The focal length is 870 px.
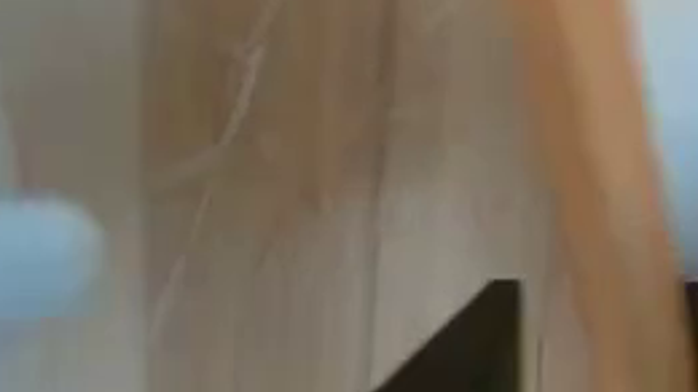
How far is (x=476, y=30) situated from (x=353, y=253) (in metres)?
0.041

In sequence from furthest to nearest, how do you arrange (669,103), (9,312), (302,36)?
(302,36) → (9,312) → (669,103)

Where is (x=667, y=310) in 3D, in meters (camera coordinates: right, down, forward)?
(0.036, 0.013, 0.094)

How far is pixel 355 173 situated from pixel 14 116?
4.9 centimetres

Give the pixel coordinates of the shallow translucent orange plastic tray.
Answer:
(581, 76)

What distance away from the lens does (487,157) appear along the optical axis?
140mm

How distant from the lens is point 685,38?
0.080m

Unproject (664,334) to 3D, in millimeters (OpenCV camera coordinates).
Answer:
(36, 16, 95)

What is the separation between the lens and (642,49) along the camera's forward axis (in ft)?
0.267

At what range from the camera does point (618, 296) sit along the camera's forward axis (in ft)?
0.315

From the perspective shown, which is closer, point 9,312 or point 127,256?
point 9,312

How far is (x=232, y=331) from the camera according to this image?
0.146m

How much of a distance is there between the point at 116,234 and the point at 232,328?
23 mm

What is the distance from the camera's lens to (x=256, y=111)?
0.135m

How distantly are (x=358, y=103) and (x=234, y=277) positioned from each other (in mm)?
34

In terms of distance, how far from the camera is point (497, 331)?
8.9 cm

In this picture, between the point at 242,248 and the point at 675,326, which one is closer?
the point at 675,326

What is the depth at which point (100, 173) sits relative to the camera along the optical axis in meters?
0.136
